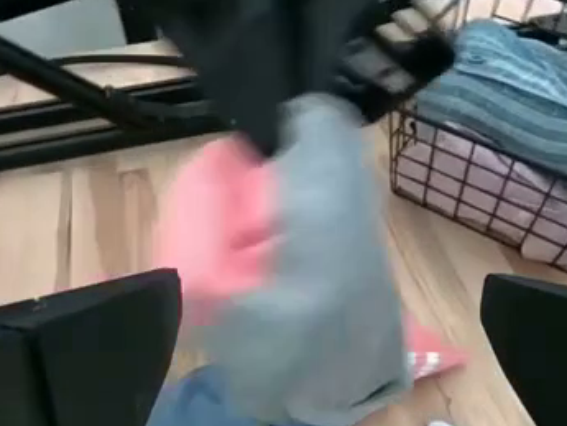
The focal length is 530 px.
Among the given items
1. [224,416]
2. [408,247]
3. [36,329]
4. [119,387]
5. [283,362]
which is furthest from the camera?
[408,247]

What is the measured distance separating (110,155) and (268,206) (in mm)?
441

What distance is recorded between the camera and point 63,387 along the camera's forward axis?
69mm

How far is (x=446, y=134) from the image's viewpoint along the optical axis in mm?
391

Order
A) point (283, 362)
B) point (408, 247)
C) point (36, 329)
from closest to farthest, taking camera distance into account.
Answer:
point (36, 329), point (283, 362), point (408, 247)

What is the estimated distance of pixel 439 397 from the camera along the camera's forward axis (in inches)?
14.57

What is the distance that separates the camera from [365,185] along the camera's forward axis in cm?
12.5

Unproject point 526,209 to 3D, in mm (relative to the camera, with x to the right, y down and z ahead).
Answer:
(180, -3, 396)

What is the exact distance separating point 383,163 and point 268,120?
1.265 feet

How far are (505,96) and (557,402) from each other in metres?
0.330

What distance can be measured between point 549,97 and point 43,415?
384 millimetres

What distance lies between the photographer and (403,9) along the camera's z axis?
21.6 cm

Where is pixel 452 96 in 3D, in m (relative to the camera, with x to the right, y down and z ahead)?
(0.125, -0.086, 0.392)

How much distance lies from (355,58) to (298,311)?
5.65 inches

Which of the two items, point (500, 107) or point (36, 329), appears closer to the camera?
point (36, 329)

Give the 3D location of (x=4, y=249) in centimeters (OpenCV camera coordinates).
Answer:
(-23.9, 3.1, 45.5)

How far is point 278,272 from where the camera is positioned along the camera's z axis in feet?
0.381

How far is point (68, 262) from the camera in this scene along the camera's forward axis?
44.6 cm

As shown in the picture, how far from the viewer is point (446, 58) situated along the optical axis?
0.223 meters

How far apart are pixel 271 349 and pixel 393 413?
28.2 cm

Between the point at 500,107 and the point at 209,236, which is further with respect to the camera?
the point at 500,107

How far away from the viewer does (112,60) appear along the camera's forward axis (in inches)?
24.30

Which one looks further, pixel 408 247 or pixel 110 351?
pixel 408 247
